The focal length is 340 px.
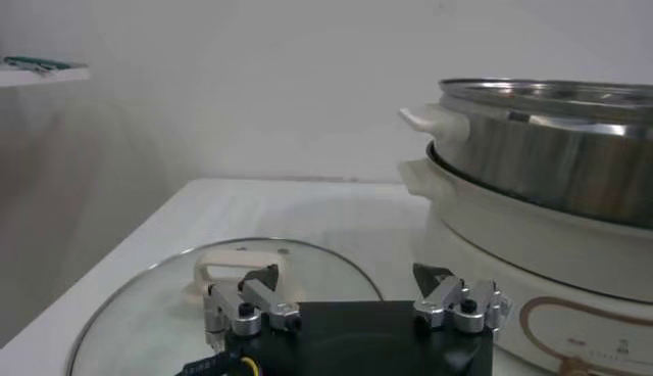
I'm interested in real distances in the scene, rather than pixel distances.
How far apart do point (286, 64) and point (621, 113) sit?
0.51 m

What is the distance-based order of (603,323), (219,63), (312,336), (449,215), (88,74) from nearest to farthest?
(312,336) < (603,323) < (449,215) < (88,74) < (219,63)

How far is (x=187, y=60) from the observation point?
59.8 centimetres

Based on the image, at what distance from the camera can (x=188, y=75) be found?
23.92 inches

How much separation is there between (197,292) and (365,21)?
499 mm

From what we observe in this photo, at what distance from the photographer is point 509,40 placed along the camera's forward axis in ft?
1.90

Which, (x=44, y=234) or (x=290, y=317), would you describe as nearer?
(x=290, y=317)

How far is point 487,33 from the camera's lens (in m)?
0.58

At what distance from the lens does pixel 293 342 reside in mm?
146

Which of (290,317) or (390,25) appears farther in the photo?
(390,25)

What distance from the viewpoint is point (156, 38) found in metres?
0.58

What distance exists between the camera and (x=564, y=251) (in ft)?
0.77

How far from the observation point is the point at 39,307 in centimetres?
81.0

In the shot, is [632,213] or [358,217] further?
[358,217]

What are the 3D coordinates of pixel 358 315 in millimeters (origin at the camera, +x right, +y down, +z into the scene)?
(14, 61, 165)

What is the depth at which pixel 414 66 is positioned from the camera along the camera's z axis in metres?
0.60

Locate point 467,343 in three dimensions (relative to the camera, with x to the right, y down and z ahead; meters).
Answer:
(0.061, 0.067, 0.146)

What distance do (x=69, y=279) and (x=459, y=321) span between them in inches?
36.54

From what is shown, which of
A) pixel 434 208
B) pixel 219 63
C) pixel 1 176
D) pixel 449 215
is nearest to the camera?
pixel 449 215

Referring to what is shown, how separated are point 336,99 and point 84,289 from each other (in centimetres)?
47.3

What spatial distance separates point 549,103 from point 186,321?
13.79 inches

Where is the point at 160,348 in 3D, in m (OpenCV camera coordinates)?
(-0.148, 0.138, 0.292)

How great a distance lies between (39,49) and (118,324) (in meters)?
0.57
